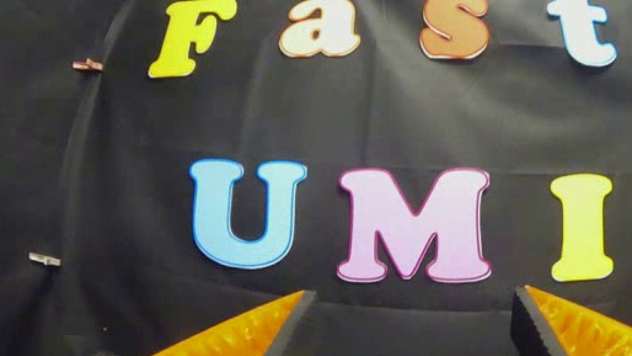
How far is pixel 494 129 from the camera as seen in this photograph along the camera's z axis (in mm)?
912

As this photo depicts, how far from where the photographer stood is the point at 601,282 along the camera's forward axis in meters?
0.76

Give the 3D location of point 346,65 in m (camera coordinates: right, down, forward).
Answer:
(0.074, -0.346, 1.056)

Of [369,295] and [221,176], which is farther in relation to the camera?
[221,176]

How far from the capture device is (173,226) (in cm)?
106.9

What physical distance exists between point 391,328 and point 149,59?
3.853 feet

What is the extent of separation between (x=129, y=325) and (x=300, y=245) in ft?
2.05

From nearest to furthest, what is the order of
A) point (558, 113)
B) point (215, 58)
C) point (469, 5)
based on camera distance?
point (558, 113)
point (469, 5)
point (215, 58)

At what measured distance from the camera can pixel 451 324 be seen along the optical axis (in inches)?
32.90

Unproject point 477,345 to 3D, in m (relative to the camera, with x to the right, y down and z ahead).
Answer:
(0.338, 0.457, 0.805)

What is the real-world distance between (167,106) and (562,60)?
1.16m

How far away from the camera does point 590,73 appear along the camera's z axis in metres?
0.85

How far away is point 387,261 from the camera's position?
916mm

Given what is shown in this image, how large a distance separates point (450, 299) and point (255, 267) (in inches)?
18.70

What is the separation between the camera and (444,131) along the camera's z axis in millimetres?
946

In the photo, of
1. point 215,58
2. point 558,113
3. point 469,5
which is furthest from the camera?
point 215,58

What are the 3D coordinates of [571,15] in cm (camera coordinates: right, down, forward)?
(71.6, -53.0, 89.5)

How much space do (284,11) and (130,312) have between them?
3.720ft

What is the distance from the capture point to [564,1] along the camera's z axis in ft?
2.98

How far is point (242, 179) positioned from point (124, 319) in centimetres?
62.8

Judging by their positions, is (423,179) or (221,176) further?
(221,176)

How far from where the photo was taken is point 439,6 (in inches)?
40.17

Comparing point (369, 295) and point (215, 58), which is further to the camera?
point (215, 58)
